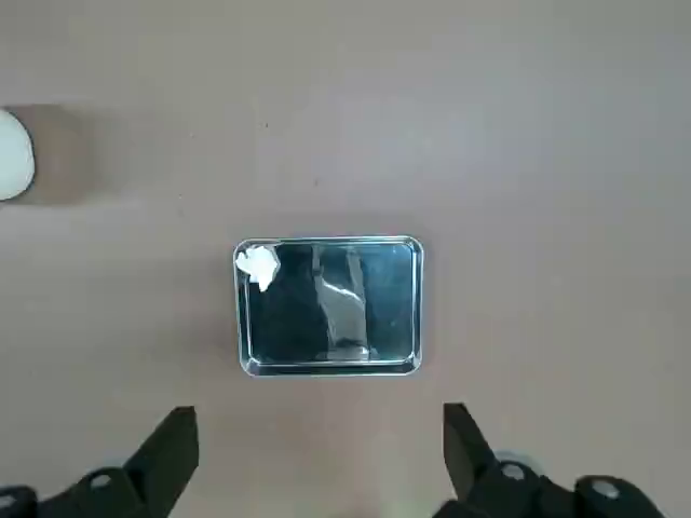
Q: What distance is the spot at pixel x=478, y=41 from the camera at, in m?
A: Roughly 0.548 m.
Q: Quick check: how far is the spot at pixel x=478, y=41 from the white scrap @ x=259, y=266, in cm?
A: Roughly 42.4 cm.
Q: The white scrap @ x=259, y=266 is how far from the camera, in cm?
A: Roughly 59.8 cm.
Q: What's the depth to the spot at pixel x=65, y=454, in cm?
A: Roughly 65.0 cm.
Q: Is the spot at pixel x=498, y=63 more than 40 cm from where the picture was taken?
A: Yep.
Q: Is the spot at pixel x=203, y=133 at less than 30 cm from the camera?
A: Nope.
